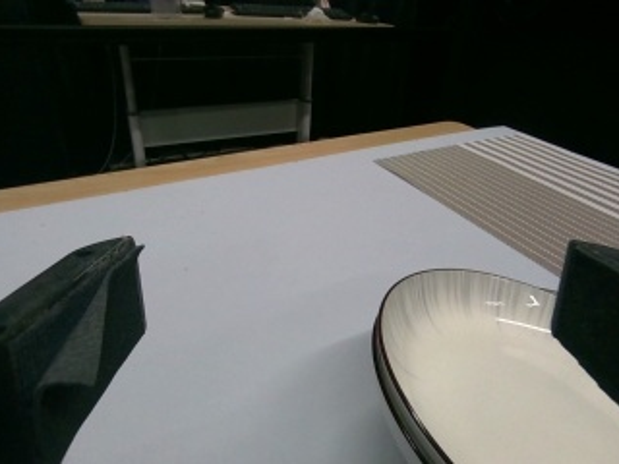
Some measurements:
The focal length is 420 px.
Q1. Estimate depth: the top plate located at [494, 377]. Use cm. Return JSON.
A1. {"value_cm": 24.0}

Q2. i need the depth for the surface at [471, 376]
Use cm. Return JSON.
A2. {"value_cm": 23.8}

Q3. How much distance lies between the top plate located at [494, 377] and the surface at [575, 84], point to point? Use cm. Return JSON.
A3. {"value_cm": 88.6}

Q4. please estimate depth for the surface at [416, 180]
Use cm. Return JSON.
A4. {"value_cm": 49.2}

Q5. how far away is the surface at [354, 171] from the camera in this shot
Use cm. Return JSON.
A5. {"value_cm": 50.7}

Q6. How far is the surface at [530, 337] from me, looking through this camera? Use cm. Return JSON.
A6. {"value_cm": 26.7}

